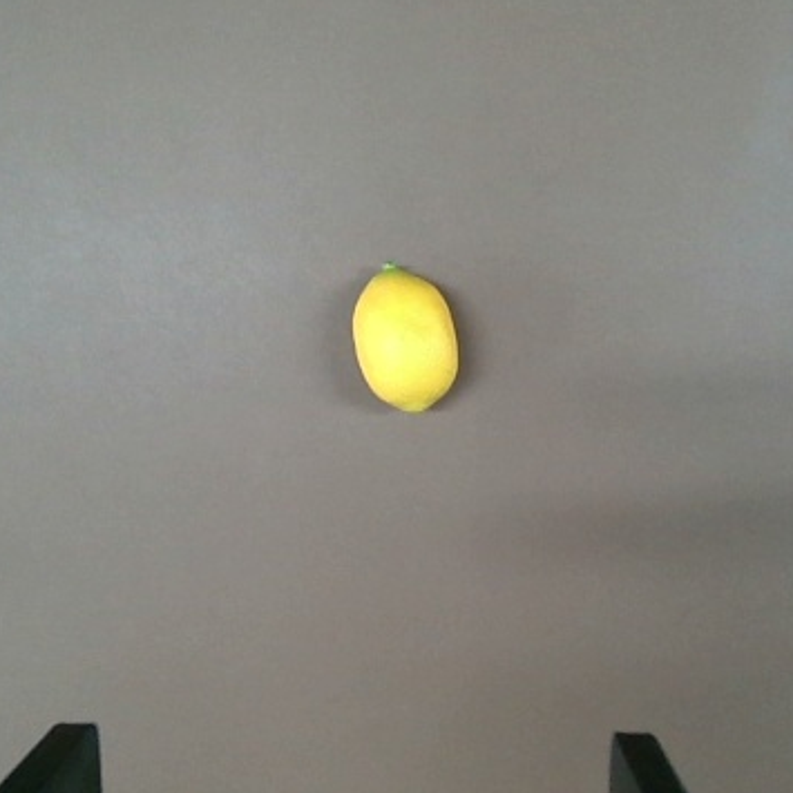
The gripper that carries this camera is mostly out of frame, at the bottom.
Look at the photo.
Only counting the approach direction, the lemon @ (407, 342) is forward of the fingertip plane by 362 millimeters.
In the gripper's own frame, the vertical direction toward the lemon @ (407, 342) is up.
